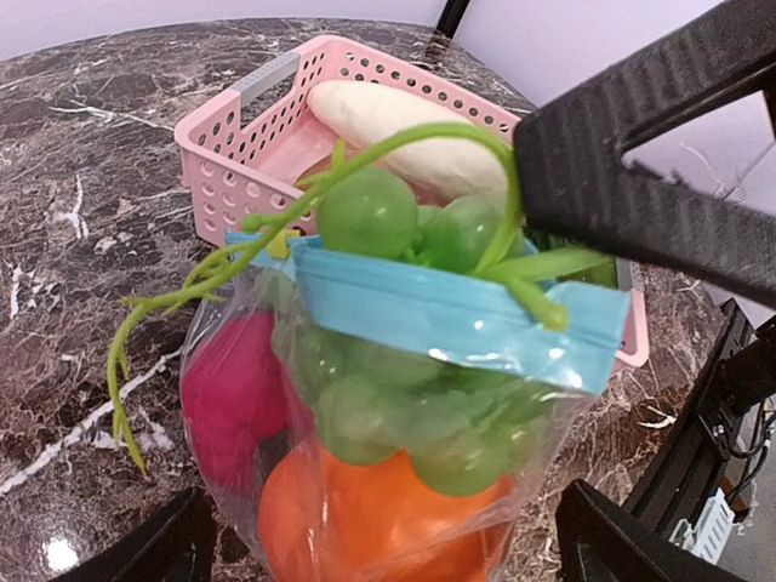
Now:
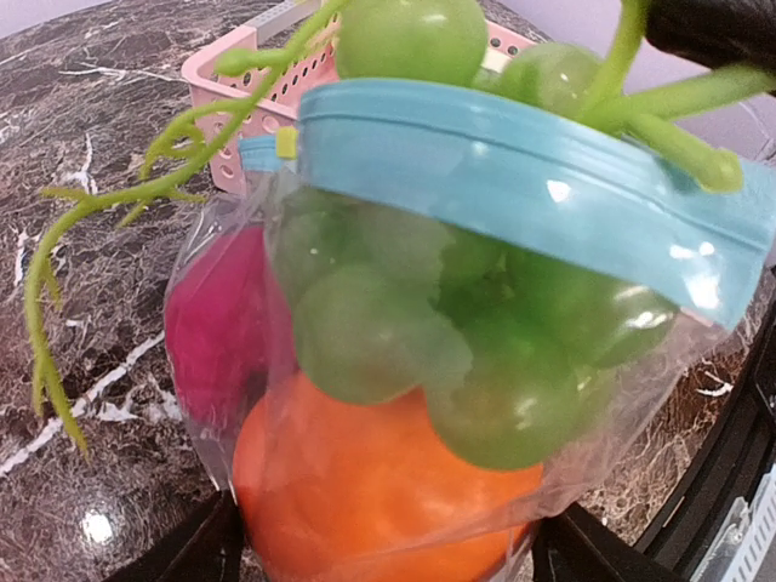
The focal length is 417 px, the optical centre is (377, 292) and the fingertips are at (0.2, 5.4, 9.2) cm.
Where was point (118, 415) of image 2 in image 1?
[111, 443]
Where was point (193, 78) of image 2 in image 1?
[184, 141]
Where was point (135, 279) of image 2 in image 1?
[125, 320]
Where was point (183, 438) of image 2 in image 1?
[171, 464]
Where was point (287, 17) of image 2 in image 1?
[268, 80]
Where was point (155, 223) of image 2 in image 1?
[143, 268]
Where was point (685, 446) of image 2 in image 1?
[627, 474]
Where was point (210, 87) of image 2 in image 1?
[199, 153]
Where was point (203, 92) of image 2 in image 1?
[192, 156]
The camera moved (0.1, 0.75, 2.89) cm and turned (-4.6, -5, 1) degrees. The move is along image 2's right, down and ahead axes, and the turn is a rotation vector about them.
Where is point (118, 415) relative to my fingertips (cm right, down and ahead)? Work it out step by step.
Same point in image 1: (111, 443)
Lens distortion: too large to triangulate
Depth ≈ 16.1 cm
Right of the camera ≈ -12.0 cm
Down from the camera ≈ 5.7 cm
Offset = (right, down, depth) - fingertips = (-12.0, 5.7, 16.1) - (0.2, 5.4, 9.2) = (-12.2, 0.3, 6.9) cm
Between the fingers? no
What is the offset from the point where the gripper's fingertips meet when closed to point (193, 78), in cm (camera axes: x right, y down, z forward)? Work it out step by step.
Same point in image 1: (184, 141)
Lens distortion: too large to triangulate
Depth ≈ 16.2 cm
Right of the camera ≈ -8.5 cm
Down from the camera ≈ -9.9 cm
Offset = (right, down, depth) - fingertips = (-8.5, -9.9, 16.2) - (0.2, 5.4, 9.2) = (-8.7, -15.3, 7.0) cm
Between the fingers? no
